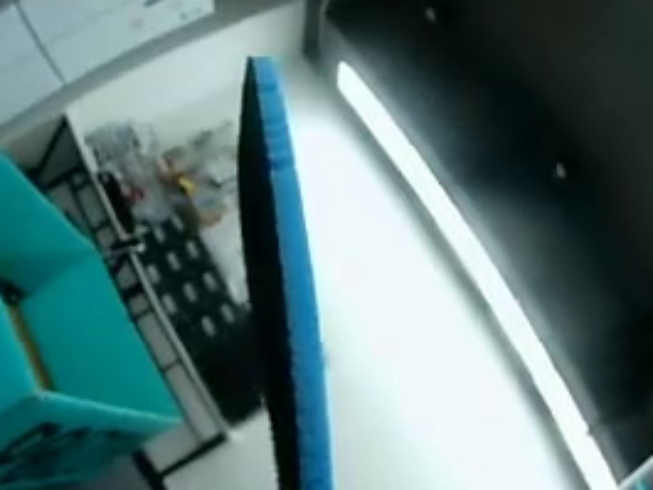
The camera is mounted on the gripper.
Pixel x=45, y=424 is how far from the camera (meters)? 0.31 m
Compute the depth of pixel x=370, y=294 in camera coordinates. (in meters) 3.42 m
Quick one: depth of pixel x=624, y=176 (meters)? 2.69 m
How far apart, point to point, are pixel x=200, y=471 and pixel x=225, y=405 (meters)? 0.60 m
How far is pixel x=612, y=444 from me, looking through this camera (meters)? 2.82 m
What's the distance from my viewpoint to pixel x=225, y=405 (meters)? 2.67 m
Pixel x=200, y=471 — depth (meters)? 2.89 m
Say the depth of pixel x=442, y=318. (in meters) 3.41 m
